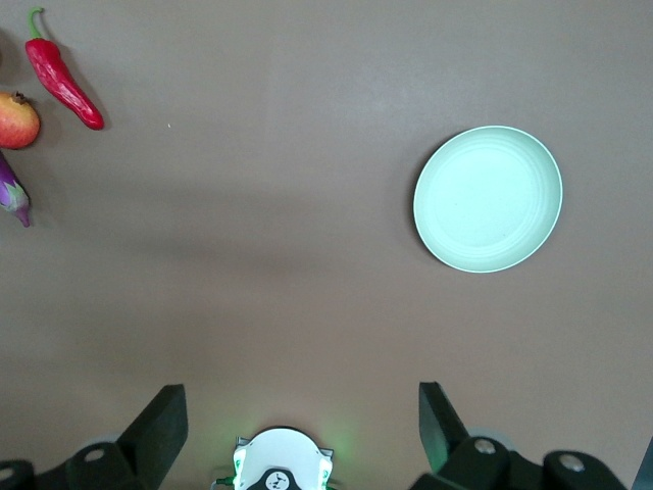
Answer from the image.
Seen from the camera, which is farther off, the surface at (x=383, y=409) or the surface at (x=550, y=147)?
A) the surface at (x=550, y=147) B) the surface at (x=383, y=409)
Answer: B) the surface at (x=383, y=409)
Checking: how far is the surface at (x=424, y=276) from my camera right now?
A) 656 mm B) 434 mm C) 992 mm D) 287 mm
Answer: A) 656 mm
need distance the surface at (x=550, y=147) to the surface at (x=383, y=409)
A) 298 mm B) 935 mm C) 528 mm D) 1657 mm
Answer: C) 528 mm
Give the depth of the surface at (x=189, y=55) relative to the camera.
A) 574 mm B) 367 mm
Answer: A) 574 mm
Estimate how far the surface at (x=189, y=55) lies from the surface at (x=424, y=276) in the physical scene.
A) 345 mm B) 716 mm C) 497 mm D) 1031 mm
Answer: C) 497 mm
